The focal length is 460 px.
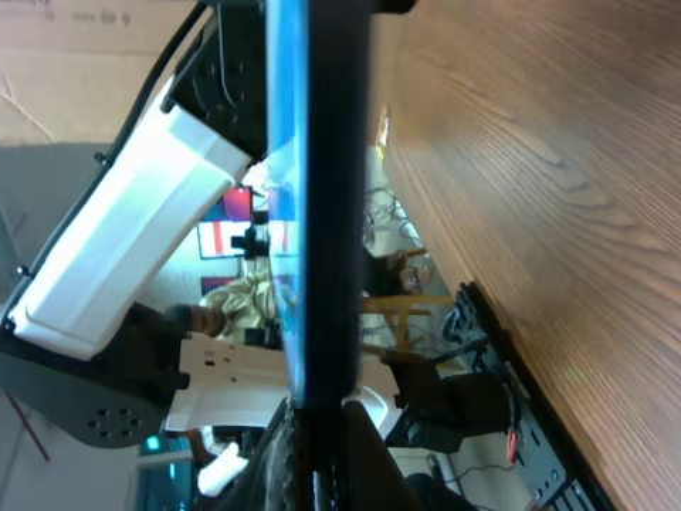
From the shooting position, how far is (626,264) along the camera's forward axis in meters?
0.357

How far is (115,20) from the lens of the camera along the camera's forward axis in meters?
0.731

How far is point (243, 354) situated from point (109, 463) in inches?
186.95

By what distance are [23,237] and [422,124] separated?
209.95 inches

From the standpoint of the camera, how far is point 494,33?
1.689 feet

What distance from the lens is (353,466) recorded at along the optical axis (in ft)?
0.216

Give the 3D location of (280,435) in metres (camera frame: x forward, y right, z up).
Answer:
(0.072, -0.009, -0.028)

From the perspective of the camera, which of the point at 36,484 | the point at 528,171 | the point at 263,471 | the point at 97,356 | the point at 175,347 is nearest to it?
the point at 263,471

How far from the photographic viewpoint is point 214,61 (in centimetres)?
23.3

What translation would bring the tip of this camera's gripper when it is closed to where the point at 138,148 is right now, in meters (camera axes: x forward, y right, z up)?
(0.165, -0.114, 0.095)

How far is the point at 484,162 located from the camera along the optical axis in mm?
548

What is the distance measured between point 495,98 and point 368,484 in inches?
20.88

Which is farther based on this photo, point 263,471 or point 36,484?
point 36,484

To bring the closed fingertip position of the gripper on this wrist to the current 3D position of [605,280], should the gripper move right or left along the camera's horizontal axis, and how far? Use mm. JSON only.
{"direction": "right", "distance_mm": 219}

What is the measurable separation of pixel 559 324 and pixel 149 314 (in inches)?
14.50

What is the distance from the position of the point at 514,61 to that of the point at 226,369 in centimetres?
42.0

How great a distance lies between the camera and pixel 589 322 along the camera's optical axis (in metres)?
0.398

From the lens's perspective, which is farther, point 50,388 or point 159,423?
point 159,423

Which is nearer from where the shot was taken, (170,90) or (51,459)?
(170,90)

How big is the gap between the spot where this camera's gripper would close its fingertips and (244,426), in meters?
0.348

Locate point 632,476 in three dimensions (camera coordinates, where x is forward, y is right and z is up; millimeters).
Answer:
(362, 230, -174)

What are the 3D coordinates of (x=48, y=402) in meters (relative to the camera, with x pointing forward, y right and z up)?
(0.316, -0.202, -0.102)

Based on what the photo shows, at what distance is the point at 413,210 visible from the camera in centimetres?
77.4

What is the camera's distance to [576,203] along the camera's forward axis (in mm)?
406

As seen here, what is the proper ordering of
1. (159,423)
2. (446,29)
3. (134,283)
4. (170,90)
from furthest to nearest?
(446,29) → (159,423) → (134,283) → (170,90)

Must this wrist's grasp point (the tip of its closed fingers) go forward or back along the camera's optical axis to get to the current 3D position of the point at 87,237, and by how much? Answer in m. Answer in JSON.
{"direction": "forward", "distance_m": 0.184}

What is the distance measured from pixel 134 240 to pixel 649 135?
0.363 m
